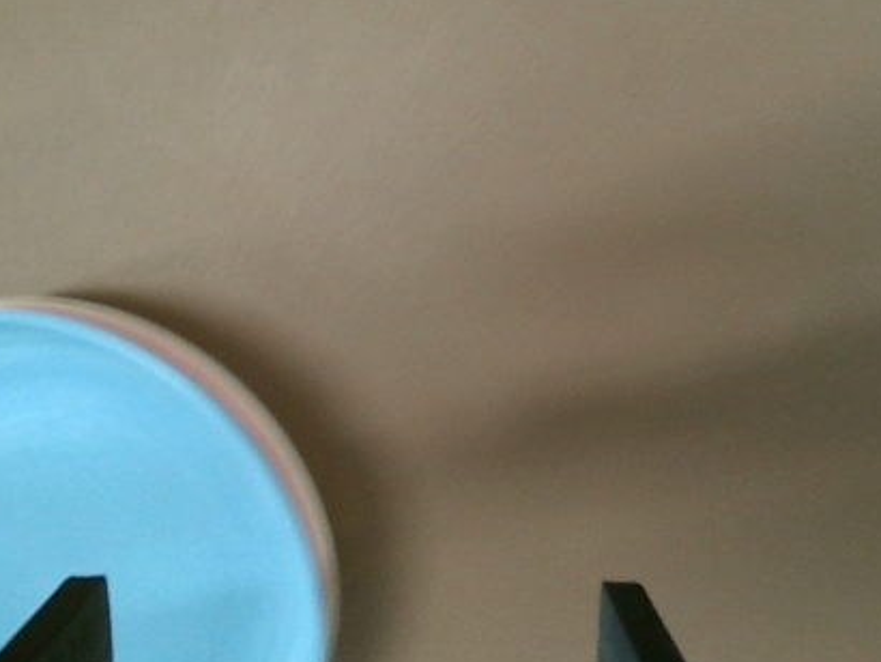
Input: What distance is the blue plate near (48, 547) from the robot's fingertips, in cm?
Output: 19.1
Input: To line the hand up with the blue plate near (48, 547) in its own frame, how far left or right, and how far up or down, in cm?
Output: 12.4 to the left, 4.7 down
